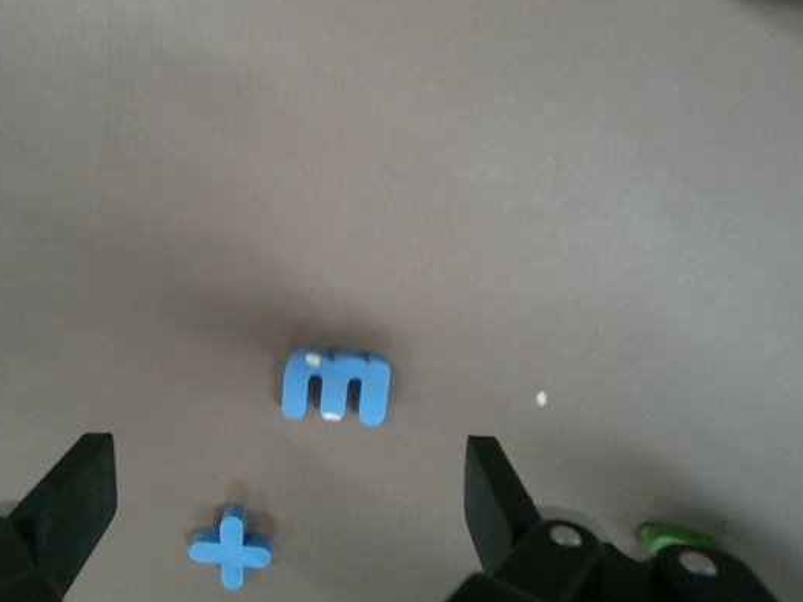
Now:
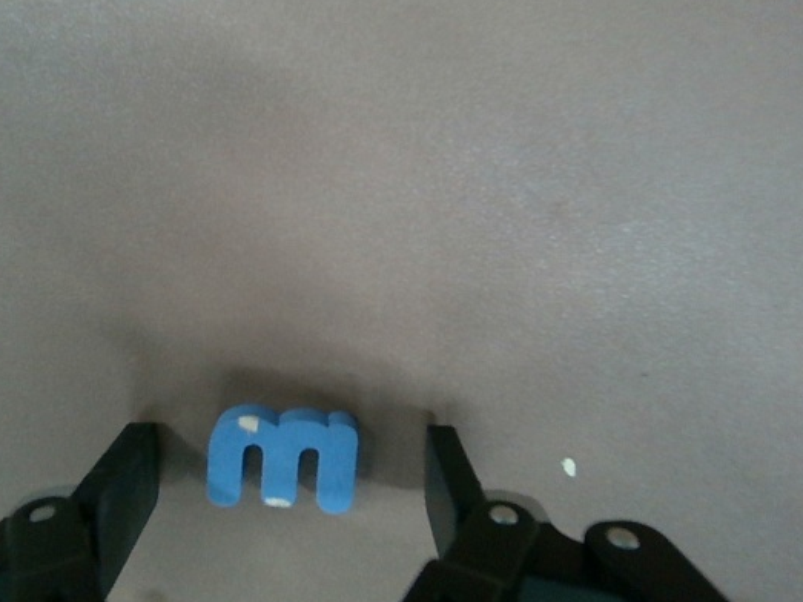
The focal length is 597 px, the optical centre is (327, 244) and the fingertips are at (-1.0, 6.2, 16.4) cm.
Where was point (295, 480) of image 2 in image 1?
[345, 401]
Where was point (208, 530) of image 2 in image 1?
[281, 436]
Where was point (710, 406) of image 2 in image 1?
[646, 355]
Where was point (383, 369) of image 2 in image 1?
[408, 322]
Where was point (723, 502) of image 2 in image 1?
[654, 427]
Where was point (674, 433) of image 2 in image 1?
[618, 376]
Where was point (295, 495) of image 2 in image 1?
[344, 412]
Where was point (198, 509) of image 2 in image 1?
[276, 420]
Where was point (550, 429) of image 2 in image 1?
[529, 370]
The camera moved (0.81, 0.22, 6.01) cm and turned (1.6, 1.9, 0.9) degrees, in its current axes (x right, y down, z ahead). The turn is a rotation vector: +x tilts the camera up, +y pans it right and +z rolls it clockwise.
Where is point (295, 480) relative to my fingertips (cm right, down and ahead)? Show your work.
Match in image 1: (345, 401)
Lens distortion: small
With the camera's turn undone = (345, 401) rotated by (-1.6, -1.9, -0.9) degrees = (328, 419)
Parallax in y = 419 - 480 = -61 px
Pixels from centre = 419 - 244 = 175 px
Depth = (focal length * move down - pixels from centre * move ahead) / parallax = (597 * 0.22 - 175 * 6.01) / (-61) = (131.34 - 1051.75) / (-61) = -920.41 / (-61) = 15.1 cm
Right of the camera = (x - centre x) * depth / focal length = (295 - 327) * 15.1 / 597 = -0.8 cm
Down from the camera = (y - centre y) * depth / focal length = (480 - 244) * 15.1 / 597 = 6.0 cm
Offset = (right, down, depth) - fingertips = (-0.8, 6.0, 15.1) - (-1.0, 6.2, 16.4) = (0.2, -0.2, -1.3) cm
Between the fingers? yes
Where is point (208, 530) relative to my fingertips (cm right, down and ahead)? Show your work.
Match in image 1: (281, 436)
Lens distortion: small
With the camera's turn undone = (281, 436) rotated by (-1.6, -1.9, -0.9) degrees = (264, 456)
Parallax in y = 456 - 530 = -74 px
Pixels from centre = 456 - 244 = 212 px
Depth = (focal length * move down - pixels from centre * move ahead) / parallax = (597 * 0.22 - 212 * 6.01) / (-74) = (131.34 - 1274.12) / (-74) = -1142.78 / (-74) = 15.4 cm
Right of the camera = (x - centre x) * depth / focal length = (208 - 327) * 15.4 / 597 = -3.1 cm
Down from the camera = (y - centre y) * depth / focal length = (530 - 244) * 15.4 / 597 = 7.4 cm
Offset = (right, down, depth) - fingertips = (-3.1, 7.4, 15.4) - (-1.0, 6.2, 16.4) = (-2.1, 1.2, -1.0) cm
Between the fingers? maybe
